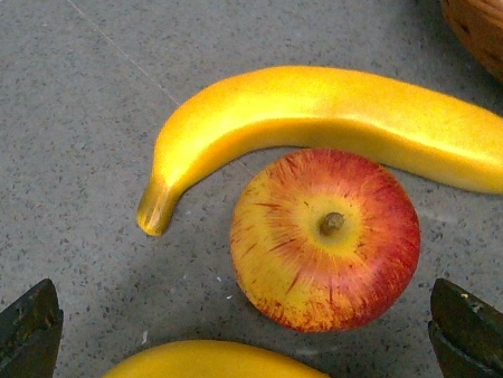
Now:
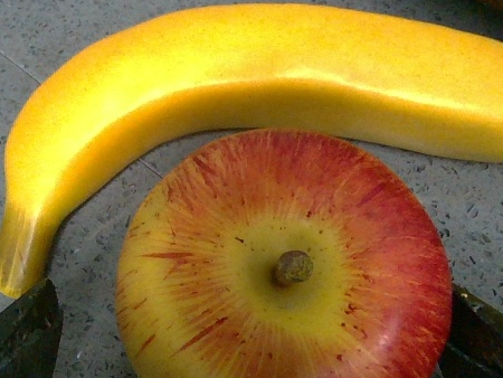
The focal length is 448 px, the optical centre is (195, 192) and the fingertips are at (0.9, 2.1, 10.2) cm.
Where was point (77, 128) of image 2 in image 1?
[205, 133]
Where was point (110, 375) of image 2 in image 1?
[204, 291]
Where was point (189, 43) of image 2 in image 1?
[283, 88]
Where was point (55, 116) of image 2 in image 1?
[192, 124]
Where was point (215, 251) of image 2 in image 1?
[293, 206]
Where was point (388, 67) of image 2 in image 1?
[410, 120]
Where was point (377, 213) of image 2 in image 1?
[382, 199]
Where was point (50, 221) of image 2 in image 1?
[177, 190]
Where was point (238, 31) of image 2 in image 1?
[316, 85]
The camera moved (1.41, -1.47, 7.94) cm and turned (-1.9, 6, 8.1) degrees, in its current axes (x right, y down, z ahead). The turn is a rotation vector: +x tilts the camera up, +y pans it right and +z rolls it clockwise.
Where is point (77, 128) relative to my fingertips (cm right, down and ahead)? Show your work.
In image 1: (205, 133)
Lens distortion: small
Corrected for the turn = (205, 133) rotated by (1.9, -6, -8.1) degrees = (149, 120)
Parallax in x = 149 − 77 = 72 px
Pixels from centre = 149 − 195 = -46 px
Depth = (focal length × move right − pixels from centre × move ahead) / parallax = (448 × 1.41 − (-46) × 7.94) / 72 = (631.68 − (-365.24)) / 72 = 996.92 / 72 = 13.8 cm
Right of the camera = (x − centre x) × depth / focal length = (77 − 195) × 13.8 / 448 = -3.6 cm
Down from the camera = (y − centre y) × depth / focal length = (128 − 192) × 13.8 / 448 = -2.0 cm
From the fingertips = (right, down, depth) − fingertips = (-3.6, -2.0, 13.8) − (0.9, 2.1, 10.2) = (-4.5, -4.1, 3.6) cm
Between the fingers? no
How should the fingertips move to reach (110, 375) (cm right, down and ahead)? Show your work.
In image 1: (204, 291)
Lens distortion: small
Corrected for the turn = (204, 291) rotated by (1.9, -6, -8.1) degrees = (170, 277)
Parallax in y = 277 − 375 = -98 px
Pixels from centre = 277 − 192 = 85 px
Depth = (focal length × move down − pixels from centre × move ahead) / parallax = (448 × (-1.47) − 85 × 7.94) / (-98) = (-658.56 − 674.9) / (-98) = -1333.46 / (-98) = 13.6 cm
Right of the camera = (x − centre x) × depth / focal length = (110 − 195) × 13.6 / 448 = -2.6 cm
Down from the camera = (y − centre y) × depth / focal length = (375 − 192) × 13.6 / 448 = 5.6 cm
From the fingertips = (right, down, depth) − fingertips = (-2.6, 5.6, 13.6) − (0.9, 2.1, 10.2) = (-3.5, 3.5, 3.4) cm
Between the fingers? no
